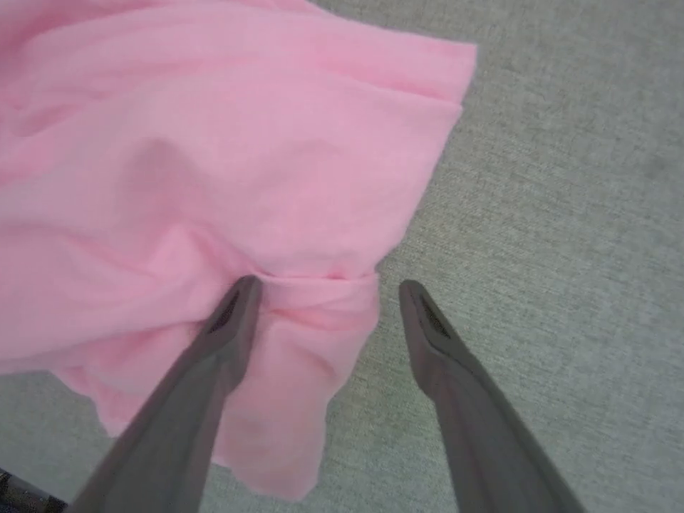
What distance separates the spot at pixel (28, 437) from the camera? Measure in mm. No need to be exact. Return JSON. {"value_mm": 142}
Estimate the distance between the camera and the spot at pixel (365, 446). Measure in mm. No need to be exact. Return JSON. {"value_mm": 132}
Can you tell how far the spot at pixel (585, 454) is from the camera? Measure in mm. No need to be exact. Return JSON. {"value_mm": 126}
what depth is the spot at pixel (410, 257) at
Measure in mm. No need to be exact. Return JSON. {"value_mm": 125}
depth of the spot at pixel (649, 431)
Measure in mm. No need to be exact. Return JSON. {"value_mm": 125}
